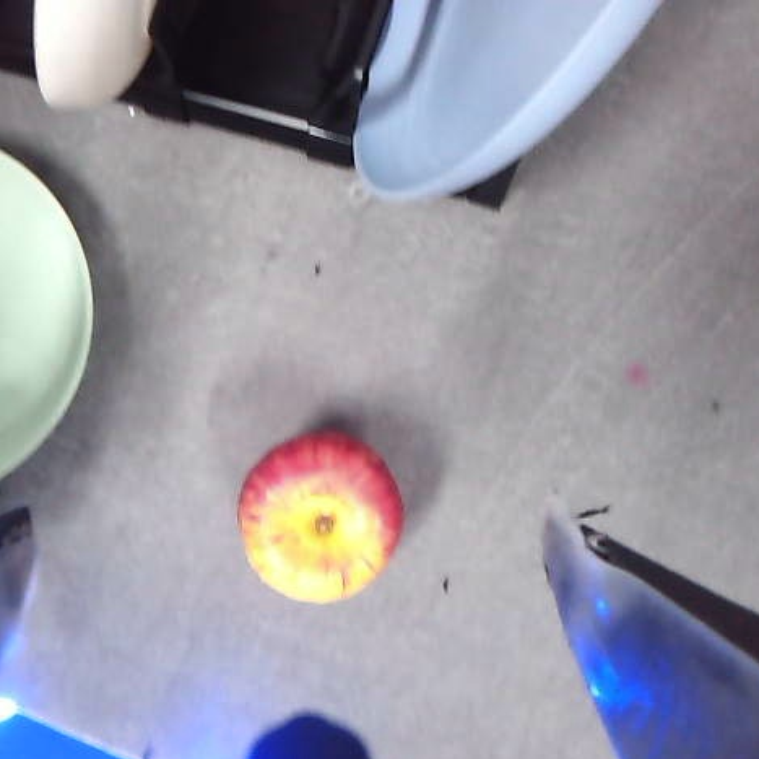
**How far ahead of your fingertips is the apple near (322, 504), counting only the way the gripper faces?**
14.3 centimeters from the fingertips.

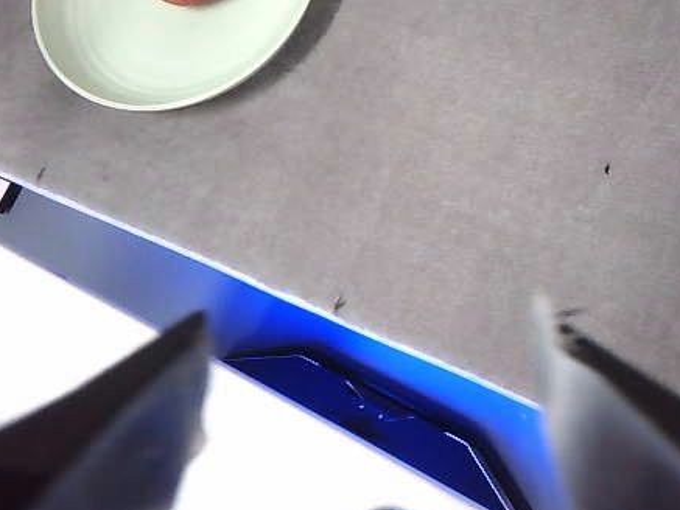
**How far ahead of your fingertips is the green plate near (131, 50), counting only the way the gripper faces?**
34.7 centimeters from the fingertips.

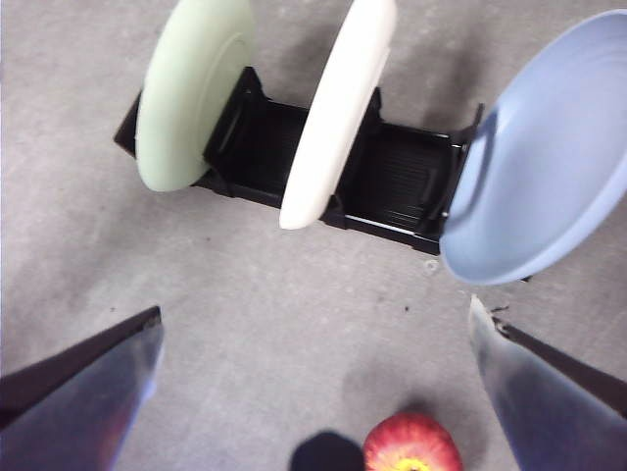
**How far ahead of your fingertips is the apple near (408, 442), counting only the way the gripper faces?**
11.0 centimeters from the fingertips.

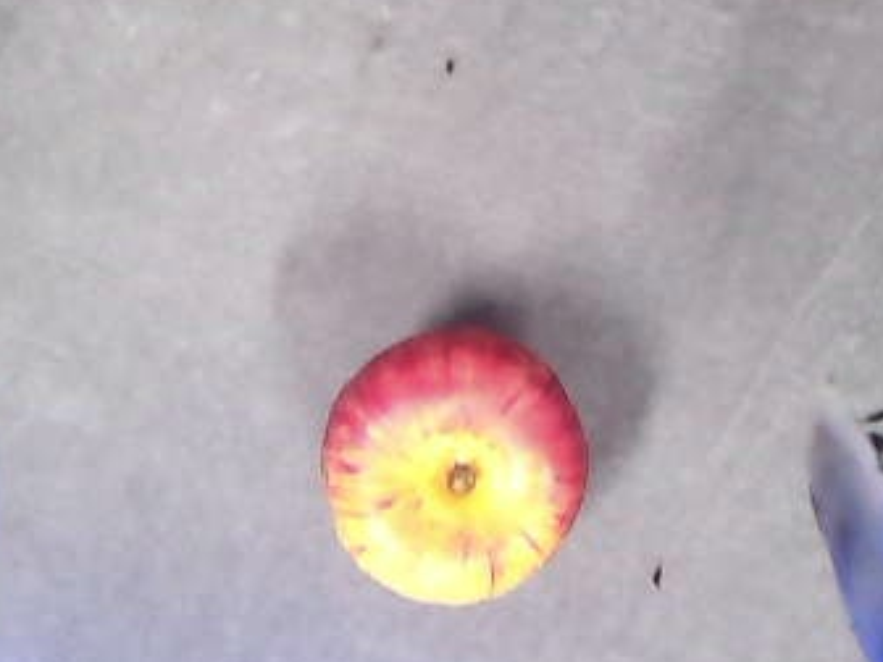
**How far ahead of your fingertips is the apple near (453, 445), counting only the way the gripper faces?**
14.0 centimeters from the fingertips.

